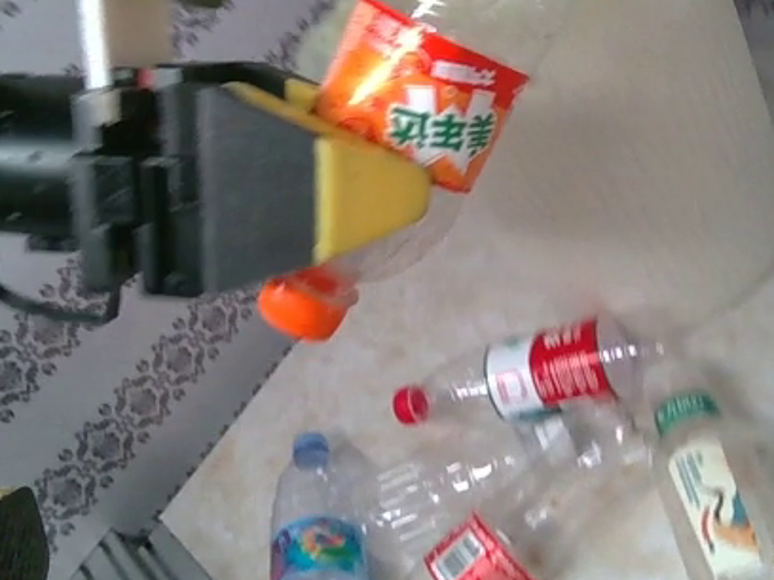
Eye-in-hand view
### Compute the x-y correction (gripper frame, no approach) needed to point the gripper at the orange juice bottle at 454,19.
right 1.3 cm / up 3.8 cm

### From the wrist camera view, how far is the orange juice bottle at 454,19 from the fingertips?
15.3 cm

